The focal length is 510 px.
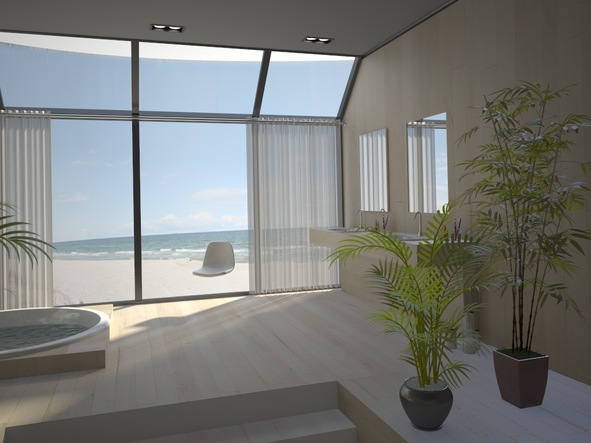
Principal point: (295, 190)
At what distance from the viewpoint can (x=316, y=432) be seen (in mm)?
2858

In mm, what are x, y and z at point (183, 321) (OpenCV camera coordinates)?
(-1057, 1233, 4837)

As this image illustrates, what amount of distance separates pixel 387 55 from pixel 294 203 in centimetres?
201

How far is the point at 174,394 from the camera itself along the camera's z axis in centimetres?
301

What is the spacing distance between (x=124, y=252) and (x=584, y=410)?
1434cm

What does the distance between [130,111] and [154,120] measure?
282mm

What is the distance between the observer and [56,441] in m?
2.68

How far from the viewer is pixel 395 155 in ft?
17.0

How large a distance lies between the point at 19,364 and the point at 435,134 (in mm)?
3644

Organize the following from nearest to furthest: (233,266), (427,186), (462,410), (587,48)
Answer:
(462,410)
(587,48)
(427,186)
(233,266)

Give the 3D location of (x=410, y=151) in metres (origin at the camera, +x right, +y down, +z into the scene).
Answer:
(1.10, -0.37, 4.90)

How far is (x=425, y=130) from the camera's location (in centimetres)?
464

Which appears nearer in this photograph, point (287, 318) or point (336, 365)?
point (336, 365)

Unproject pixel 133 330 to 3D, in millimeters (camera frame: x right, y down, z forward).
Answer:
(-1441, 1237, 4532)

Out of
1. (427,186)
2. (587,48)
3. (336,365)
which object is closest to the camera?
(587,48)

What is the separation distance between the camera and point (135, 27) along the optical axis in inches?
187

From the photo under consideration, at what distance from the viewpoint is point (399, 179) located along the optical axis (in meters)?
5.10

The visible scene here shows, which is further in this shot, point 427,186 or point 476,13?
point 427,186

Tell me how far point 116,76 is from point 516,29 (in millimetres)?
13908

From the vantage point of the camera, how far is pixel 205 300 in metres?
5.78

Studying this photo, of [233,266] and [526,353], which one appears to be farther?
[233,266]

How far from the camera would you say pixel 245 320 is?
189 inches

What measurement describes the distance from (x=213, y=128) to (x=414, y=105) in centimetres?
1194
